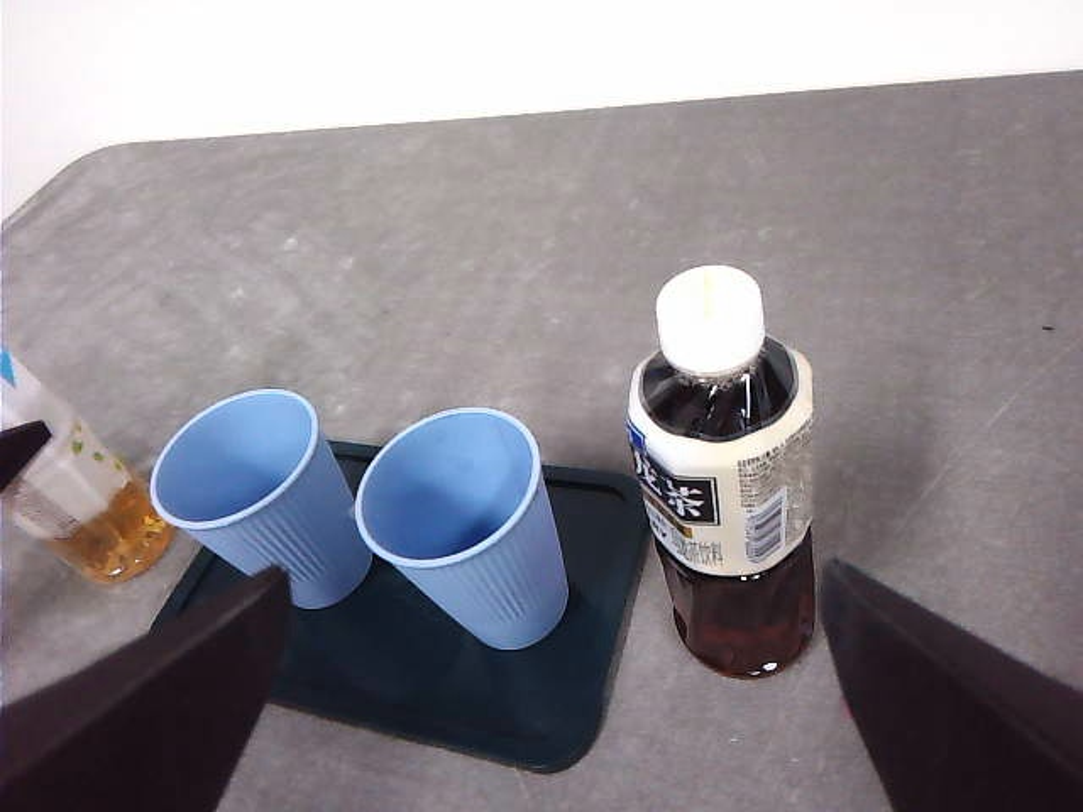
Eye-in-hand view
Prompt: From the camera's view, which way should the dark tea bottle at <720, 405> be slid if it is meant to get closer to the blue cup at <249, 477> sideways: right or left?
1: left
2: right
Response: 1

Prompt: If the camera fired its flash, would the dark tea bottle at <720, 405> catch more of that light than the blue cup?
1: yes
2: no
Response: 1

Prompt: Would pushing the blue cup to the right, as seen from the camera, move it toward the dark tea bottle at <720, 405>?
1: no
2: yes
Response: 2

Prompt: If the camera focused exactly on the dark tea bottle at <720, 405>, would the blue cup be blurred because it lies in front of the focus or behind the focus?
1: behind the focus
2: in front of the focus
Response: 1

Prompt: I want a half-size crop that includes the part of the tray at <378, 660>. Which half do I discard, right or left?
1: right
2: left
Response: 1

